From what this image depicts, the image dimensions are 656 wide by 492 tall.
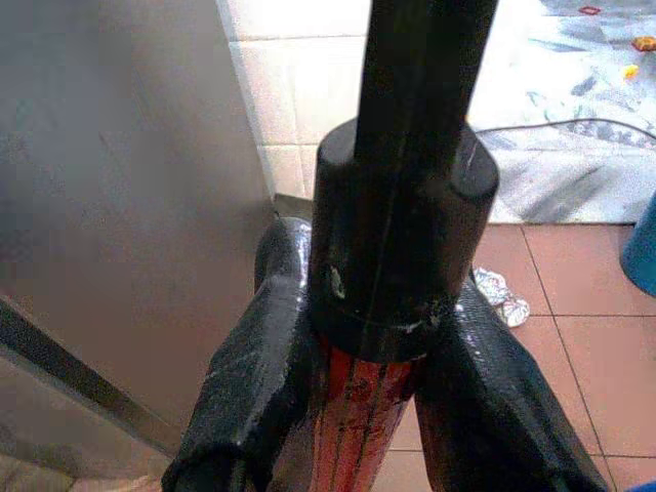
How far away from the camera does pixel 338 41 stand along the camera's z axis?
0.769 metres

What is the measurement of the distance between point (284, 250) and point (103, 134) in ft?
1.211

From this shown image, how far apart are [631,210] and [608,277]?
242 millimetres

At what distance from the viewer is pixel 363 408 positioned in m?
0.078

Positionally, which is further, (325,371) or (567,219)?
(567,219)

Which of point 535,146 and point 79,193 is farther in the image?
point 535,146

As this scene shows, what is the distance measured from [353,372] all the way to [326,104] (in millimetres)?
861

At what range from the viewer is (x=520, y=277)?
0.966 metres

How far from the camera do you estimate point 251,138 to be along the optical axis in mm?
876

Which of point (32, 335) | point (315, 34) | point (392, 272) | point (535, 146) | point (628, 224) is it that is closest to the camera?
point (392, 272)

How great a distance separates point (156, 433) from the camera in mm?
490

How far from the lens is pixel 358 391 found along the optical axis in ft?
0.241

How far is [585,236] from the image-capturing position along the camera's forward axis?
1.027 metres

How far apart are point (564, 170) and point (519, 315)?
0.526m

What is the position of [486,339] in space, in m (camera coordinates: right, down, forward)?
(0.023, 0.015, 0.063)

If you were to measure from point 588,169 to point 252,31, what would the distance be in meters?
0.988

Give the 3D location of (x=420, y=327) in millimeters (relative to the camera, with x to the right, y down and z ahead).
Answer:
(14, 13, 64)

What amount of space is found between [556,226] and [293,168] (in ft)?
2.234

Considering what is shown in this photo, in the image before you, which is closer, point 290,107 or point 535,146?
point 290,107

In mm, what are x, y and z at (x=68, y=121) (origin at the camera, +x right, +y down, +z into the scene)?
(-215, -98, 334)

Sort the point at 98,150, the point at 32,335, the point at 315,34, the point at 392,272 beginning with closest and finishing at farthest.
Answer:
the point at 392,272 → the point at 32,335 → the point at 98,150 → the point at 315,34

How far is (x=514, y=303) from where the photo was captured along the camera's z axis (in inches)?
36.02

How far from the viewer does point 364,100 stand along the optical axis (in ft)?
0.183
